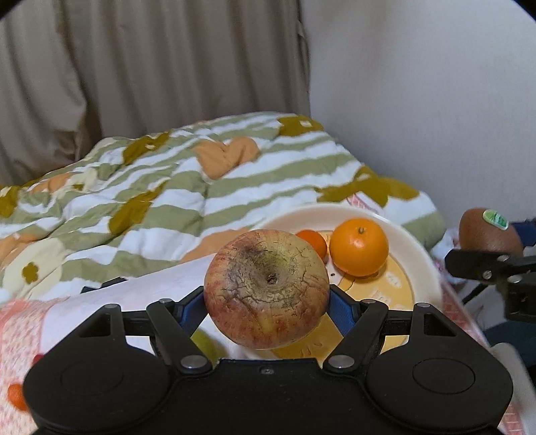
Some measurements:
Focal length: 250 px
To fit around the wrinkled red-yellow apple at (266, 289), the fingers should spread 63 millimetres.
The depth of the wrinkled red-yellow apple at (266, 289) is 116 millimetres.
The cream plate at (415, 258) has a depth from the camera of 224 millimetres.
